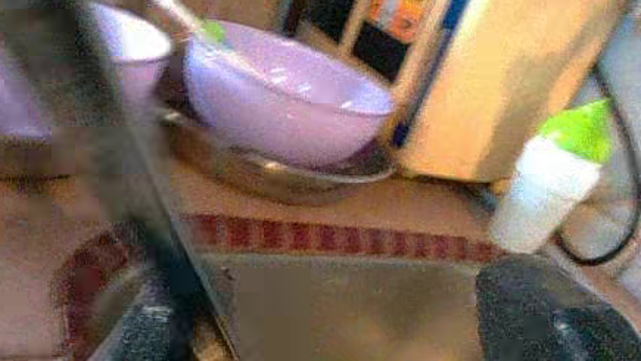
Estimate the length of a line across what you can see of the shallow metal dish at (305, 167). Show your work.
Real span ≈ 12.5 cm
Edges: (173, 147), (379, 179)
Apparent span = √((379 − 173)² + (179 − 147)²) = 208 px
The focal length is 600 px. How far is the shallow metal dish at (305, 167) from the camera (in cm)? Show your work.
Depth = focal length × real span ÷ apparent span = 600 × 12.5 ÷ 208 = 36.1 cm
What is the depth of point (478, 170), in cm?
46.3
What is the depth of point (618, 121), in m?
0.456
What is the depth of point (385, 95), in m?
0.416
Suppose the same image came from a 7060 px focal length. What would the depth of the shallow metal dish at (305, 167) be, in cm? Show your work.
Depth = focal length × real span ÷ apparent span = 7060 × 12.5 ÷ 208 = 424.3 cm
